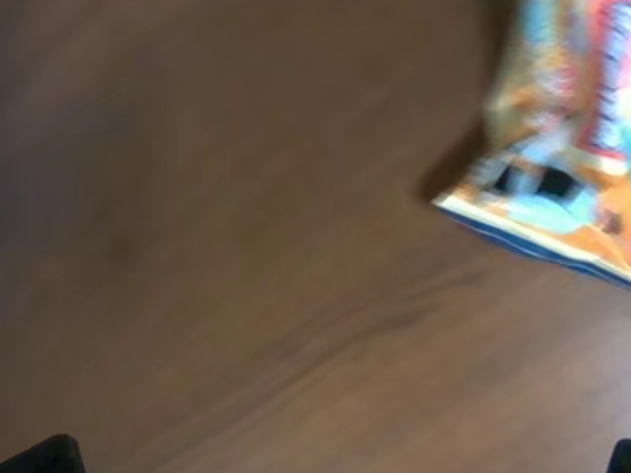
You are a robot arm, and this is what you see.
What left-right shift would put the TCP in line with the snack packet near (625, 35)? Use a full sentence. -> Relative to the jaws, the side-to-side position of the snack packet near (625, 35) is 148 mm right.
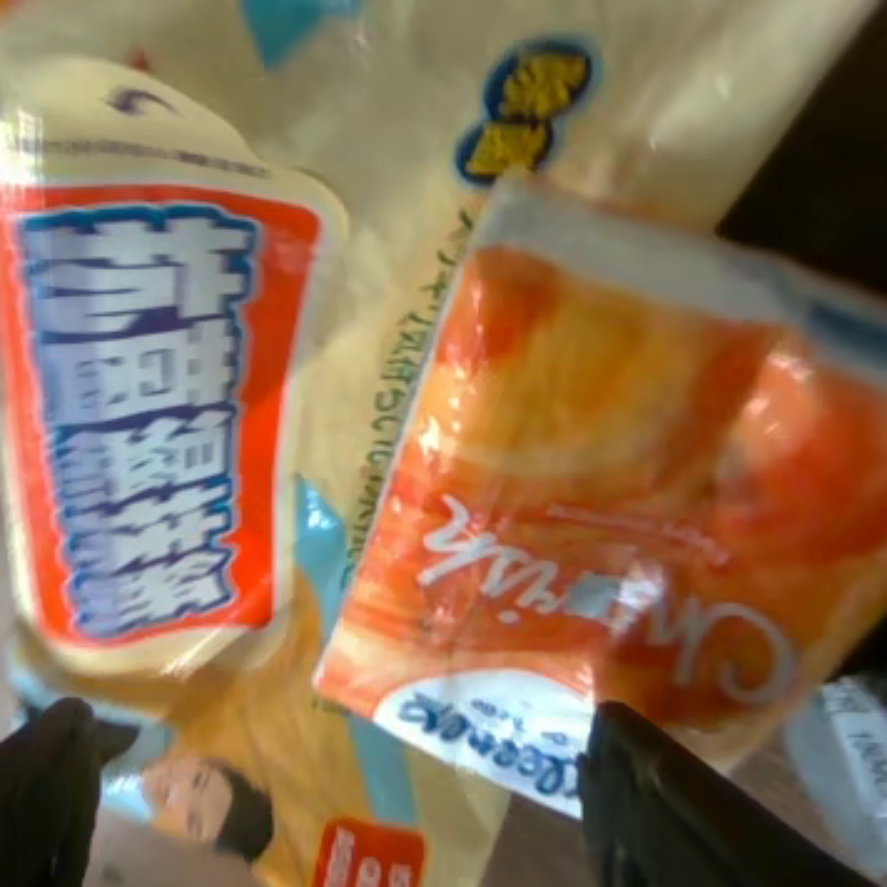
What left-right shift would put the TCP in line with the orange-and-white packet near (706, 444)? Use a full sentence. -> Relative to the jaws, the side-to-side position of the orange-and-white packet near (706, 444) is 35 mm right.
